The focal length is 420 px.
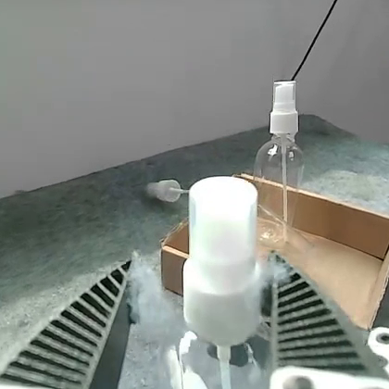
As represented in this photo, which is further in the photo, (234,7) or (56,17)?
(234,7)

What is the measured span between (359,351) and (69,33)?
43.6 centimetres

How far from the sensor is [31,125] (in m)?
0.45

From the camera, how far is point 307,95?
29.98 inches

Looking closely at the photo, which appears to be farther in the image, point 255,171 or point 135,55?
point 135,55

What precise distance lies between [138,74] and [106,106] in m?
0.06

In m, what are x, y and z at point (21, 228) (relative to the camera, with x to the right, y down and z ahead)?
(-0.174, 0.034, 0.408)

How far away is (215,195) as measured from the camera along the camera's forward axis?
11.0cm

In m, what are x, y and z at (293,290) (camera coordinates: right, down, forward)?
(0.025, 0.024, 0.109)

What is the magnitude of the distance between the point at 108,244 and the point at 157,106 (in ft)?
0.74

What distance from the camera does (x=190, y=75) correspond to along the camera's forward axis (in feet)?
1.86

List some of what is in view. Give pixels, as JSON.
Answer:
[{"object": "clear plastic bottle", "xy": [197, 376]}]

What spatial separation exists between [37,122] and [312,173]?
36.3cm

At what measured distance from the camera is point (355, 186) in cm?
56.5

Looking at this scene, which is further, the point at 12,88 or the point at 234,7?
the point at 234,7

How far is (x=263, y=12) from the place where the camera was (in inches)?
24.05

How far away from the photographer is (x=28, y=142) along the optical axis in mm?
452

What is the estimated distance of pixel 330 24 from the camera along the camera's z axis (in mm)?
722
